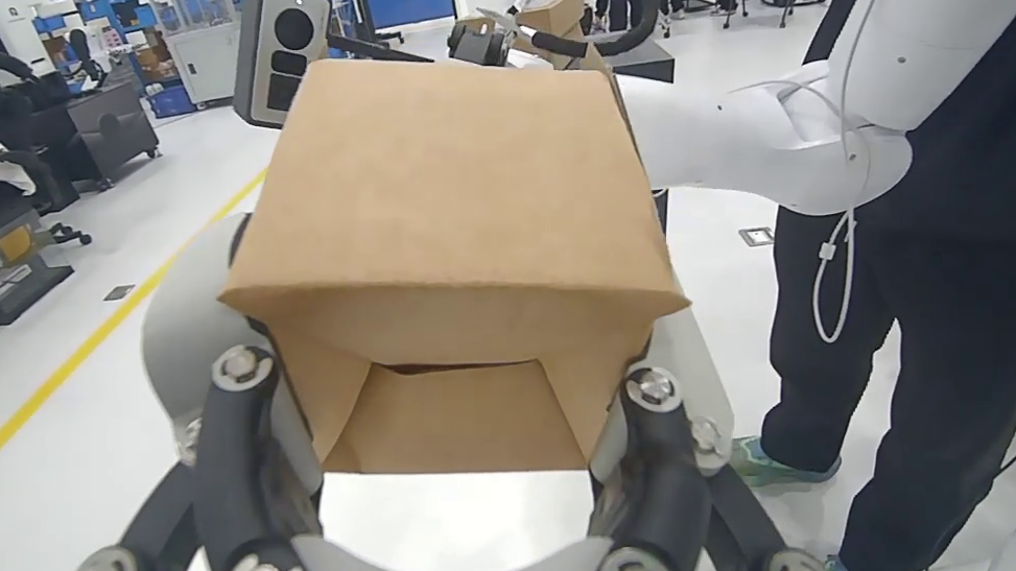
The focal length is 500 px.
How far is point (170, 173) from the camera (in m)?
4.032
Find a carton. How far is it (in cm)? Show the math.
Pixel: (453, 256)
Endpoints: (233, 262), (672, 276)
Apparent size = √((672 − 233)² + (276 − 262)²) = 439 px
Physical size ≈ 7.6 cm
Distance from the camera = focal length × physical size / apparent size = 500 × 7.6 / 439 = 8.7 cm
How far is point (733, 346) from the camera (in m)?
1.505
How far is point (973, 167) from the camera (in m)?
0.444
